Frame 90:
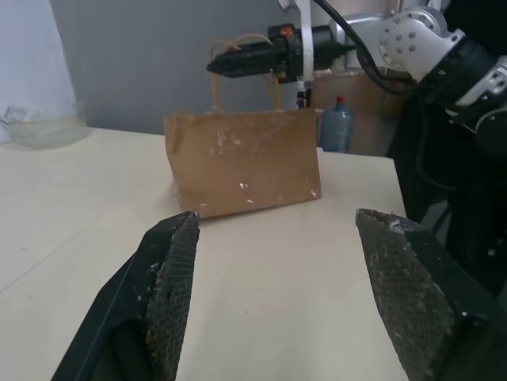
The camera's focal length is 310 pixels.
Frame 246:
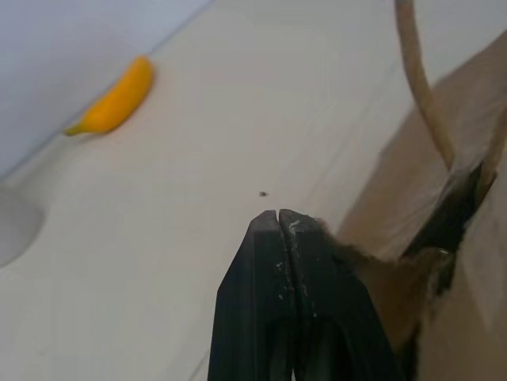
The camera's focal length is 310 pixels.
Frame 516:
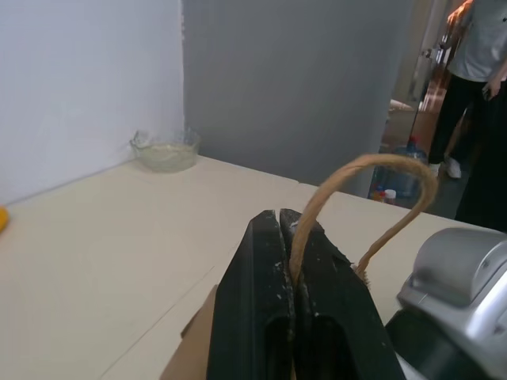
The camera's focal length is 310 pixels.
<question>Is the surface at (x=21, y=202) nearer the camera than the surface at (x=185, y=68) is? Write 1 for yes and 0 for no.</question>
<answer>1</answer>
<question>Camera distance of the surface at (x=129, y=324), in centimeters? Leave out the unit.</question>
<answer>33.6</answer>
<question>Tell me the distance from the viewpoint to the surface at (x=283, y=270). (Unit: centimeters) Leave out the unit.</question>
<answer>6.3</answer>
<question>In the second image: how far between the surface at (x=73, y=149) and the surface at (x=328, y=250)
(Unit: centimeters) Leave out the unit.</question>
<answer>45.5</answer>
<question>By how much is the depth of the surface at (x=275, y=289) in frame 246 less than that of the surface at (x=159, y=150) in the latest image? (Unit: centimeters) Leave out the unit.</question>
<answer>71.3</answer>
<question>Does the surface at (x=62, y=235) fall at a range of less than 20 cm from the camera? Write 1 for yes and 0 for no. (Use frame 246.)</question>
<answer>0</answer>
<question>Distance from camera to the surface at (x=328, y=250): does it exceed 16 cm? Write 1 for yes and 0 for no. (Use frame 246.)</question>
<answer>0</answer>
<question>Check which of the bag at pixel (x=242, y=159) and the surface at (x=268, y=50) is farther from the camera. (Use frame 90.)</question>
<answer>bag at pixel (x=242, y=159)</answer>
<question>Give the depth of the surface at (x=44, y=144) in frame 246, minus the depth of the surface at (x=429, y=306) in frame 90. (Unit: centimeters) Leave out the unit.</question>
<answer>39.8</answer>
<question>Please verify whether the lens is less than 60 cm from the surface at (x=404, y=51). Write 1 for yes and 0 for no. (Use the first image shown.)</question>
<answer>1</answer>
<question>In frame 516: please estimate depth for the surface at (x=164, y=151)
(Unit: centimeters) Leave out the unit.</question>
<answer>74.7</answer>
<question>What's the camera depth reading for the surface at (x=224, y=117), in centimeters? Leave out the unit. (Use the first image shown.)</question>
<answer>39.4</answer>
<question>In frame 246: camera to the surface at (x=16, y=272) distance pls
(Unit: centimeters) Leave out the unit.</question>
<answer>31.6</answer>
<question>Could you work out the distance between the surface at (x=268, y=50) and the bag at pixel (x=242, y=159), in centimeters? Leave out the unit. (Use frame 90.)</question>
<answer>13.7</answer>
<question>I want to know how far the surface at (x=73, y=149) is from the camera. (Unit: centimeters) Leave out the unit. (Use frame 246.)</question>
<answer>43.0</answer>
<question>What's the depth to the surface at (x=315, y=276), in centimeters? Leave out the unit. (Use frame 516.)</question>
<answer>6.2</answer>
